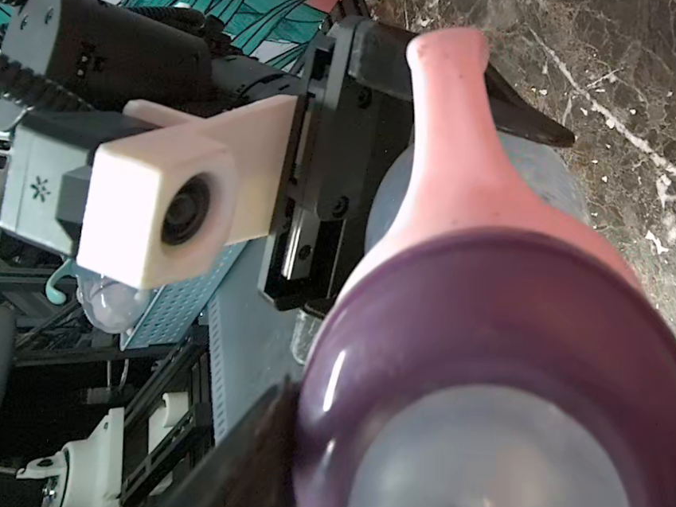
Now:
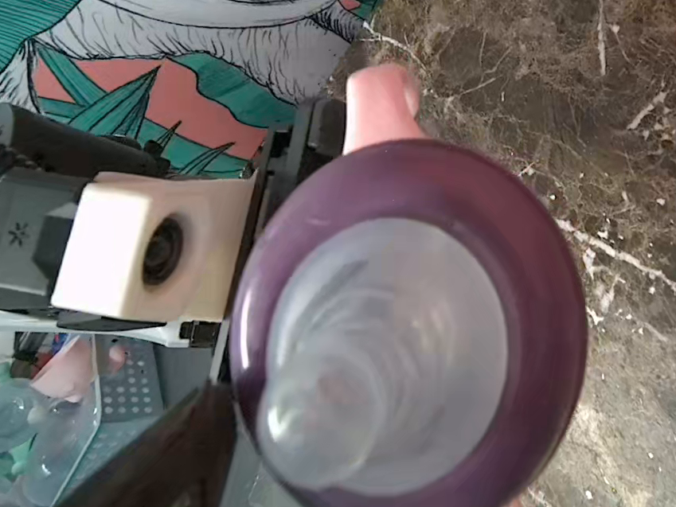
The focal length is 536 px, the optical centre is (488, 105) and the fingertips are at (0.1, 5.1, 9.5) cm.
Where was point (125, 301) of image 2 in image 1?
[145, 272]
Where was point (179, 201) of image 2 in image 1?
[199, 165]
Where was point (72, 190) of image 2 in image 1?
[87, 150]
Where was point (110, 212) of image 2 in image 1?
[124, 181]
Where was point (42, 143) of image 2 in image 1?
[94, 30]
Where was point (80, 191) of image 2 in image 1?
[93, 152]
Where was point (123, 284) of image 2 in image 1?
[141, 257]
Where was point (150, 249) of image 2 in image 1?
[170, 213]
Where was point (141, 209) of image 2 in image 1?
[155, 182]
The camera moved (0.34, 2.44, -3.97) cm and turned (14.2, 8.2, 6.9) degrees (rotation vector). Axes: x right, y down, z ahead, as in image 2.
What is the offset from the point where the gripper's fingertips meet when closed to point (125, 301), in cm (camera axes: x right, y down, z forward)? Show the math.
In image 1: (145, 272)
Lens distortion: small
Corrected for the turn = (145, 272) rotated by (-14.2, -8.2, -6.9) degrees = (2, 525)
Parallax in y = 525 − 301 = 224 px
Pixels from centre = 525 − 105 = 420 px
Depth = (focal length × move down − pixels from centre × move ahead) ÷ parallax = (536 × 2.44 − 420 × (-3.97)) ÷ 224 = (1307.84 − (-1667.4)) ÷ 224 = 2975.24 ÷ 224 = 13.3 cm
Right of the camera ≈ -9.0 cm
Down from the camera ≈ 4.5 cm
From the fingertips = (right, down, depth) − fingertips = (-9.0, 4.5, 13.3) − (0.1, 5.1, 9.5) = (-9.1, -0.6, 3.8) cm
Would closing now pinch that exact spot? no
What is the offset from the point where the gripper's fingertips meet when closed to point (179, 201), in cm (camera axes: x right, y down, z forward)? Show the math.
In image 1: (199, 165)
Lens distortion: small
Corrected for the turn = (199, 165) rotated by (-14.2, -8.2, -6.9) degrees = (84, 367)
Parallax in y = 367 − 201 = 166 px
Pixels from centre = 367 − 105 = 262 px
Depth = (focal length × move down − pixels from centre × move ahead) ÷ parallax = (536 × 2.44 − 262 × (-3.97)) ÷ 166 = (1307.84 − (-1040.14)) ÷ 166 = 2347.98 ÷ 166 = 14.1 cm
Right of the camera = (x − centre x) × depth ÷ focal length = (179 − 488) × 14.1 ÷ 536 = -8.1 cm
Down from the camera = (y − centre y) × depth ÷ focal length = (201 − 105) × 14.1 ÷ 536 = 2.5 cm
From the fingertips = (right, down, depth) − fingertips = (-8.1, 2.5, 14.1) − (0.1, 5.1, 9.5) = (-8.2, -2.6, 4.6) cm
Would closing now pinch that exact spot? no
